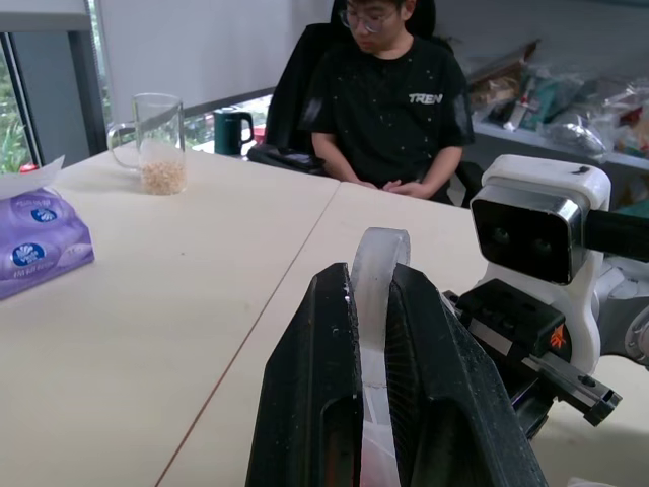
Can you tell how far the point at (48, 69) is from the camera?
29 inches
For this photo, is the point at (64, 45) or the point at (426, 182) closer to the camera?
the point at (64, 45)
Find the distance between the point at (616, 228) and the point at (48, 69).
37 inches
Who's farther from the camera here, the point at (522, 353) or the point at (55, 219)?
the point at (55, 219)
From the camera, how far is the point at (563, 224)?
6 inches
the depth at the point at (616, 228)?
6 inches
